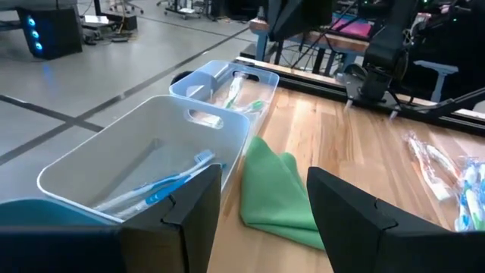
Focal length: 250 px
1. Pushing the white bin @ x=145, y=147 rightward: does that bring it nearer the image centre?
yes
2. Which half of the photo could you skip when looking for the part of the white bin @ x=145, y=147, left or right?
right
3. If you faced the camera, which of your ears, right or left, would be nearer to the blue bin @ x=24, y=211?
right
